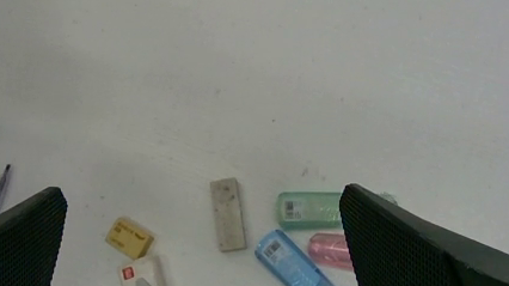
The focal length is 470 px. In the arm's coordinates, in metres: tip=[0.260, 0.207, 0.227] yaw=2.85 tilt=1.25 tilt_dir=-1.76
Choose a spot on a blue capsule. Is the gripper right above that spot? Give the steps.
Blue capsule: pixel (306, 280)
Where the gripper would land: (286, 254)
Offset right in the image ≈ 0.013 m
Offset up in the image ≈ -0.018 m
Image right, in the arm's axes = (cos(yaw), sin(yaw)) = (cos(2.85), sin(2.85)) = (-0.958, 0.287)
Image up, in the arm's axes = (-sin(yaw), cos(yaw)) = (-0.287, -0.958)
Move = offset right × image right + offset up × image up = 0.013 × (-0.958, 0.287) + (-0.018) × (-0.287, -0.958) = (-0.007, 0.021) m
New position = tip + move = (0.260, 0.207) + (-0.007, 0.021) = (0.253, 0.228) m
Distance to move = √((-0.007)² + 0.021²) = 0.022 m
Lined up (within 0.02 m)? 0.022 ≥ 0.02, so no
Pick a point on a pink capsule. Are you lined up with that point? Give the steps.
Pink capsule: pixel (327, 249)
Where the gripper would land: (286, 254)
Offset right in the image ≈ 0.030 m
Offset up in the image ≈ 0.003 m
Image right, in the arm's axes = (cos(yaw), sin(yaw)) = (cos(2.85), sin(2.85)) = (-0.958, 0.287)
Image up, in the arm's axes = (-sin(yaw), cos(yaw)) = (-0.287, -0.958)
Move = offset right × image right + offset up × image up = 0.030 × (-0.958, 0.287) + 0.003 × (-0.287, -0.958) = (-0.030, 0.006) m
New position = tip + move = (0.260, 0.207) + (-0.030, 0.006) = (0.230, 0.213) m
Distance to move = √((-0.030)² + 0.006²) = 0.031 m
Lined up (within 0.02 m)? 0.031 ≥ 0.02, so no
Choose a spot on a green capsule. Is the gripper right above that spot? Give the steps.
Green capsule: pixel (307, 208)
Where the gripper would land: (286, 254)
Offset right in the image ≈ 0.018 m
Offset up in the image ≈ 0.031 m
Image right, in the arm's axes = (cos(yaw), sin(yaw)) = (cos(2.85), sin(2.85)) = (-0.958, 0.287)
Image up, in the arm's axes = (-sin(yaw), cos(yaw)) = (-0.287, -0.958)
Move = offset right × image right + offset up × image up = 0.018 × (-0.958, 0.287) + 0.031 × (-0.287, -0.958) = (-0.026, -0.025) m
New position = tip + move = (0.260, 0.207) + (-0.026, -0.025) = (0.234, 0.182) m
Distance to move = √((-0.026)² + (-0.025)²) = 0.036 m
Lined up (within 0.02 m)? 0.036 ≥ 0.02, so no
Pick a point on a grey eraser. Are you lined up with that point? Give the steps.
Grey eraser: pixel (227, 212)
Where the gripper would land: (286, 254)
Offset right in the image ≈ -0.043 m
Offset up in the image ≈ 0.032 m
Image right, in the arm's axes = (cos(yaw), sin(yaw)) = (cos(2.85), sin(2.85)) = (-0.958, 0.287)
Image up, in the arm's axes = (-sin(yaw), cos(yaw)) = (-0.287, -0.958)
Move = offset right × image right + offset up × image up = -0.043 × (-0.958, 0.287) + 0.032 × (-0.287, -0.958) = (0.032, -0.043) m
New position = tip + move = (0.260, 0.207) + (0.032, -0.043) = (0.292, 0.164) m
Distance to move = √(0.032² + (-0.043)²) = 0.054 m
Lined up (within 0.02 m)? 0.054 ≥ 0.02, so no
